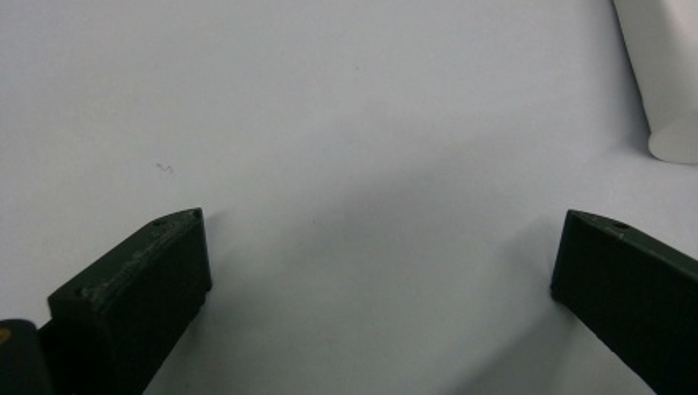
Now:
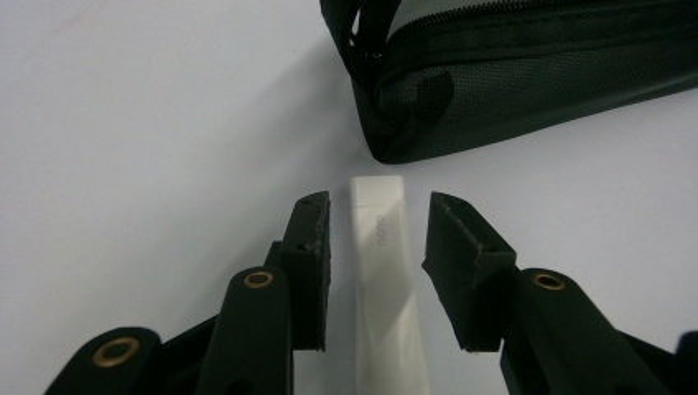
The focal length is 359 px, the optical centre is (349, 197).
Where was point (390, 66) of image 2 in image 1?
out of view
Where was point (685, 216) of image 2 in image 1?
out of view
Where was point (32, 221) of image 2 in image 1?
out of view
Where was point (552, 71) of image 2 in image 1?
out of view
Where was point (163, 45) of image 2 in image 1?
out of view
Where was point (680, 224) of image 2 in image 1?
out of view
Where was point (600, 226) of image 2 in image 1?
out of view
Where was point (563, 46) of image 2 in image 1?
out of view
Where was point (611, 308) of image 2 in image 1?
out of view
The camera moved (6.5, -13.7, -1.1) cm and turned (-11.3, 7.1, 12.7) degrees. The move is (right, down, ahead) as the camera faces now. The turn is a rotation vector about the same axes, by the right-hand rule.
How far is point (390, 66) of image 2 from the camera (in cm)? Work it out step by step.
Same point in image 1: out of view, so can't triangulate
Estimated depth ≈ 10.3 cm
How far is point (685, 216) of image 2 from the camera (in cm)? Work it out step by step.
Same point in image 1: out of view, so can't triangulate
Estimated depth ≈ 15.0 cm
